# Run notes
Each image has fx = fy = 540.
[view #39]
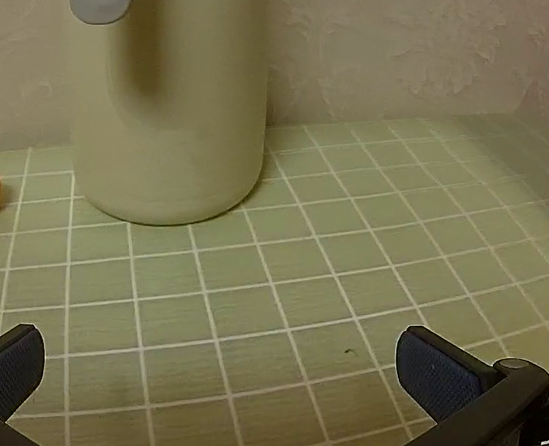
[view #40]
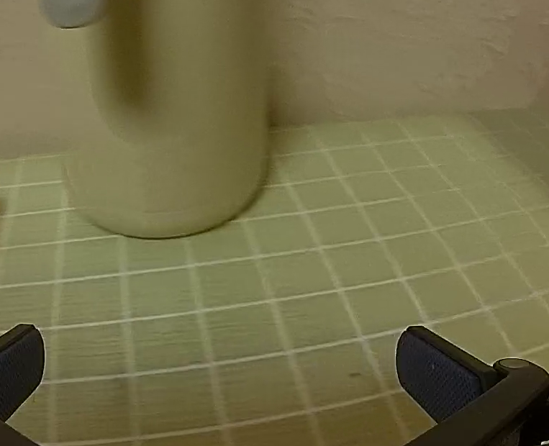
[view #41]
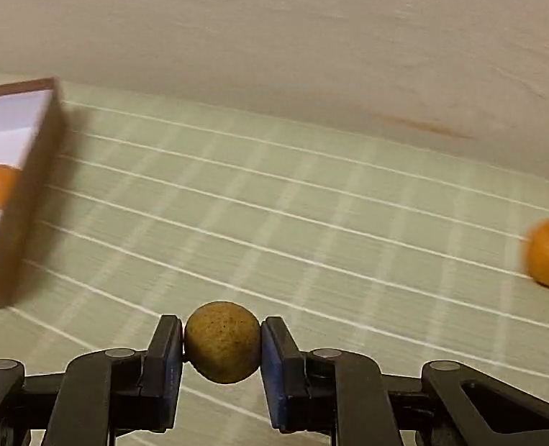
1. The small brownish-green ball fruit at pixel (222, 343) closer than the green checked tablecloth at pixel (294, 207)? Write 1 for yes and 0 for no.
1
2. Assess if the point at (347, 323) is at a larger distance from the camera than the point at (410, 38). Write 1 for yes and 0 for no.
0
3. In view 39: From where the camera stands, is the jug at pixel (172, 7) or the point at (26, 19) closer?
The closer one is the jug at pixel (172, 7).
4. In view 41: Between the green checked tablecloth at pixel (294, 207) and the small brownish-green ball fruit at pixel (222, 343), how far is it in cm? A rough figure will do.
22 cm
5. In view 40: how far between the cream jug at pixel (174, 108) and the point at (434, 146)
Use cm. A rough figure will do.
About 23 cm, straight-line.
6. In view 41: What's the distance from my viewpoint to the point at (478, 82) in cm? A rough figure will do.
That's 36 cm.
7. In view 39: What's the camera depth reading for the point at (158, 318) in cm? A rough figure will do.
The camera is 27 cm from the point at (158, 318).
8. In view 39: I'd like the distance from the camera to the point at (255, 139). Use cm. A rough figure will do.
It's about 33 cm away.
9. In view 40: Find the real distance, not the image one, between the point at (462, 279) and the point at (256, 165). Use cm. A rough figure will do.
Around 14 cm.
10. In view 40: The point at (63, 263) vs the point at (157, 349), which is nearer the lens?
The point at (157, 349) is in front.
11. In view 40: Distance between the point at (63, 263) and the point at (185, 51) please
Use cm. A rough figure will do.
They're about 14 cm apart.
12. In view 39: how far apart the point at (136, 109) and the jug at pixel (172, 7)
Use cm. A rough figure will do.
Approximately 6 cm.
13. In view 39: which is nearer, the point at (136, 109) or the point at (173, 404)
The point at (173, 404) is in front.
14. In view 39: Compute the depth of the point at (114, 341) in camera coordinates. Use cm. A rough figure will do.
That's 26 cm.
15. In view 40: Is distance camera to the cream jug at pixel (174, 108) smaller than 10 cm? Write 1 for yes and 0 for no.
0
